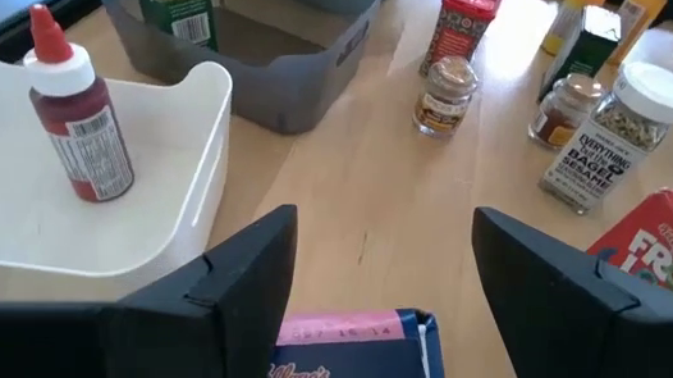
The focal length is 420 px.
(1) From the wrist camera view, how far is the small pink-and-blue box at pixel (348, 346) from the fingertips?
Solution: 32 mm
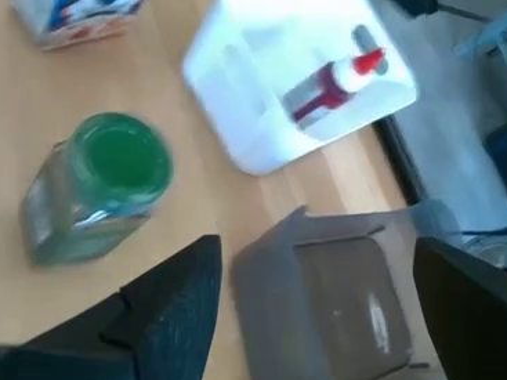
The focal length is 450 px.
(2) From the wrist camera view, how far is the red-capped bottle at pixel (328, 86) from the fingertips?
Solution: 262 mm
